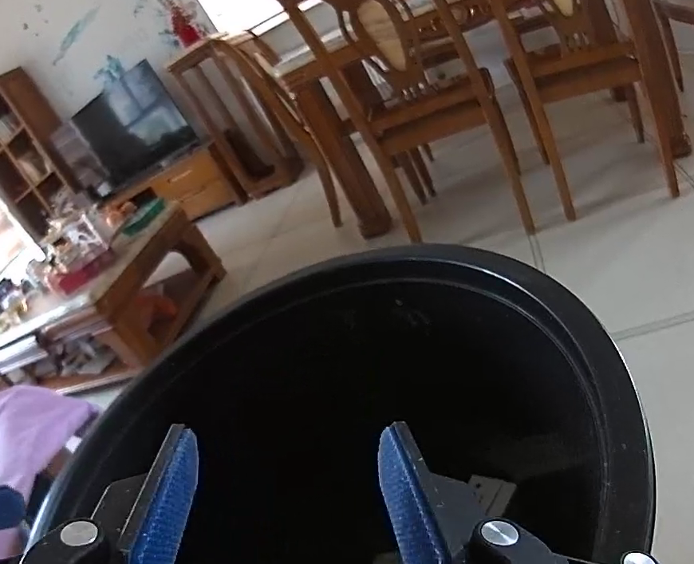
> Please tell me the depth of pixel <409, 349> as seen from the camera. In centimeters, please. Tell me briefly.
The range from the camera to pixel <409, 349> is 29.0 centimeters.
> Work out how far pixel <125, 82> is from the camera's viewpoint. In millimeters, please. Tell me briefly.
Along the camera's viewing axis, pixel <125, 82> is 3224 millimeters out.
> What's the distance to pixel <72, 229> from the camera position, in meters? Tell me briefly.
Relative to the camera, pixel <72, 229> sits at a depth of 2.272 meters.
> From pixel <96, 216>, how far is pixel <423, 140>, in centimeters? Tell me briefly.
The real-world distance between pixel <96, 216> and pixel <423, 140> is approximately 151.2 centimeters.
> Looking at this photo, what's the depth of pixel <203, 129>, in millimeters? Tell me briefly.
In this image, the depth of pixel <203, 129> is roughly 3346 millimeters.
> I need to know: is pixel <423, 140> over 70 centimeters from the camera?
yes
